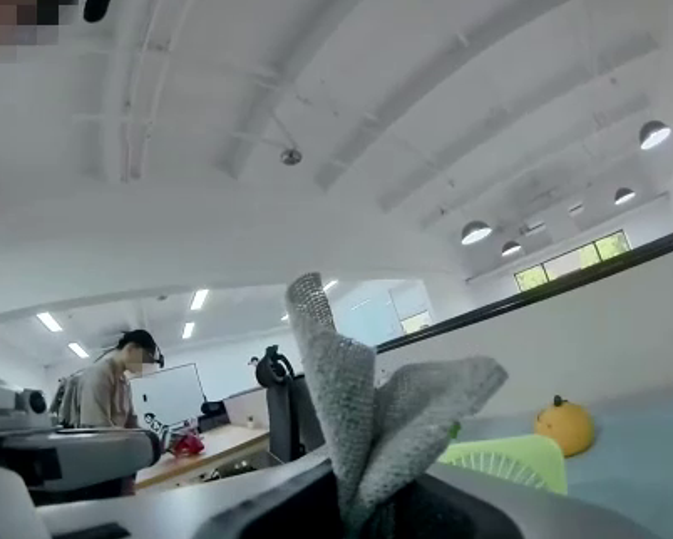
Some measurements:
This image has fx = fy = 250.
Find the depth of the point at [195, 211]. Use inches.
Around 103.5 inches.

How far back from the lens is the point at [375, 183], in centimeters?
Around 411.8 centimeters.

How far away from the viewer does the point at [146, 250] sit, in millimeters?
Around 2179 millimeters.

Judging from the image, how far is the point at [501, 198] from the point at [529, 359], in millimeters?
Around 5757 millimeters.

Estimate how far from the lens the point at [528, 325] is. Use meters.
Around 0.417 meters.

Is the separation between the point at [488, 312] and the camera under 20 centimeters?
No.

